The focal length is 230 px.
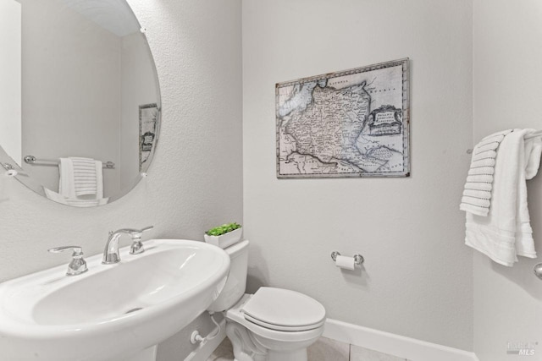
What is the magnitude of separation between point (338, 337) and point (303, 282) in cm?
40

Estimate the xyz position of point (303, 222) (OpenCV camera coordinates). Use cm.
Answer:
(23, 30, 166)

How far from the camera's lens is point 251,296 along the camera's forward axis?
54.9 inches

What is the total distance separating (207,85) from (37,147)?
932mm

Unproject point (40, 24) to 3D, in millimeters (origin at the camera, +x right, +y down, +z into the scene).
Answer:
(-753, -511, 760)

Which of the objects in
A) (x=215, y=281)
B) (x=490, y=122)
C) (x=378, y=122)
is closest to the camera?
(x=215, y=281)

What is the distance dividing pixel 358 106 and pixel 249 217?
1.11 meters

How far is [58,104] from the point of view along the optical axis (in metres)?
0.80

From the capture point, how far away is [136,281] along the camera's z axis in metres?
0.86

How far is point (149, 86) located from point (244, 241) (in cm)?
98

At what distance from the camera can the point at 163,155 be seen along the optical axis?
1.15m

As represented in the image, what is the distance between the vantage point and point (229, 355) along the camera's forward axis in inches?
56.9

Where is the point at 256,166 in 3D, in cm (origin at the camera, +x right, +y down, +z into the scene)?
(-11, -10, 180)

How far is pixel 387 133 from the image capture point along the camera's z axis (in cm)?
142

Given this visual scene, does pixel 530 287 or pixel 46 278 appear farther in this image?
pixel 530 287

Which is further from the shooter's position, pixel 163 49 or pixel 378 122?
pixel 378 122

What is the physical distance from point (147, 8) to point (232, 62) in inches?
27.6

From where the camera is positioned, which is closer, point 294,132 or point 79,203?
point 79,203

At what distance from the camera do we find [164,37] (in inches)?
45.4

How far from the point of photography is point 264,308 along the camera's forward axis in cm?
125

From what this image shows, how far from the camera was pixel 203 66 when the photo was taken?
1.42 m

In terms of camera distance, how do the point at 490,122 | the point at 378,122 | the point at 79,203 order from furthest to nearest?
1. the point at 378,122
2. the point at 490,122
3. the point at 79,203

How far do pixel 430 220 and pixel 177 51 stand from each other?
1694 millimetres
